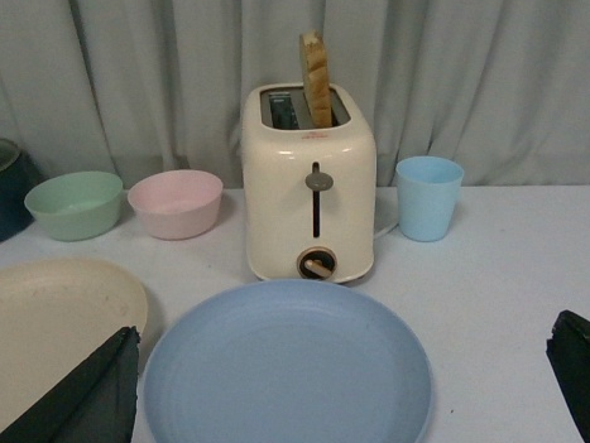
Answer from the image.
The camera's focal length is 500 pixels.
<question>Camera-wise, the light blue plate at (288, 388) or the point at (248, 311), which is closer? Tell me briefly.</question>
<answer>The light blue plate at (288, 388) sits closer.</answer>
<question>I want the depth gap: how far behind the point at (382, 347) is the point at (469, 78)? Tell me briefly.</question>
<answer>Around 176 mm deeper.</answer>
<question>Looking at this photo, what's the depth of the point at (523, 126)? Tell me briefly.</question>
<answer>668 mm or so.</answer>
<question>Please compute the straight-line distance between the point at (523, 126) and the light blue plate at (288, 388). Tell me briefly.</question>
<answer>My estimate is 478 mm.</answer>
